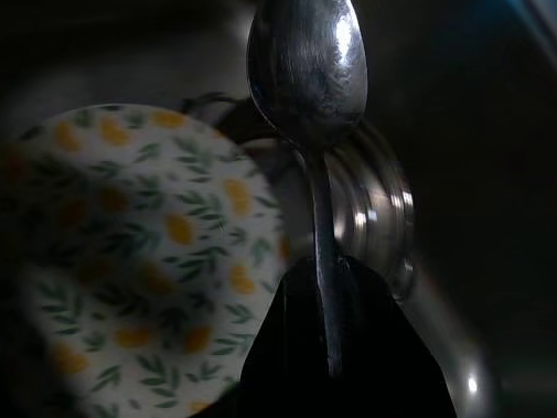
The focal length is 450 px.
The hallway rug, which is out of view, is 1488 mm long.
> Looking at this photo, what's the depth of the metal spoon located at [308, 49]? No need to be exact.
122 mm.
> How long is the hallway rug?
1488 mm
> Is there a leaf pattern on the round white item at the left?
Yes, it has green leaves.
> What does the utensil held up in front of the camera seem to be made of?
It seems to be made of shiny metal.
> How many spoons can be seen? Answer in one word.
One
